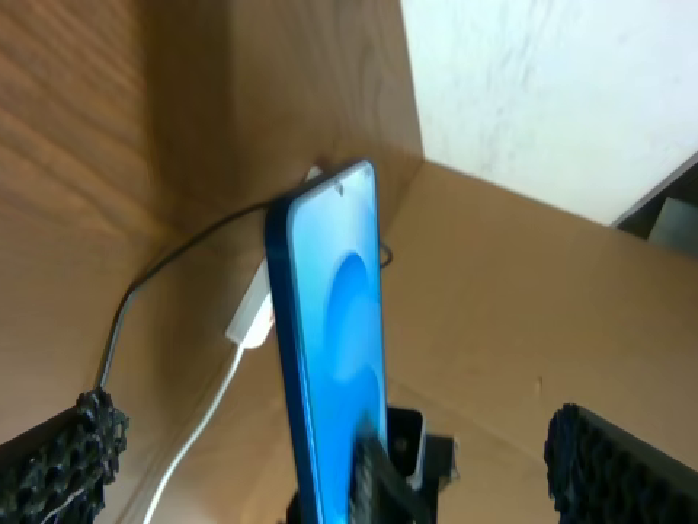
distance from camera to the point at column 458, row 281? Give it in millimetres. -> 880 millimetres
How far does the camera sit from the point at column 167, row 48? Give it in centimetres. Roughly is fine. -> 27 centimetres
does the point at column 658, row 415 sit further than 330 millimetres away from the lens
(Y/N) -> Y
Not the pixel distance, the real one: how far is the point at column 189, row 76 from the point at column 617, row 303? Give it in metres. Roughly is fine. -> 0.77 metres
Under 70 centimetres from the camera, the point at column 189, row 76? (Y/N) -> Y
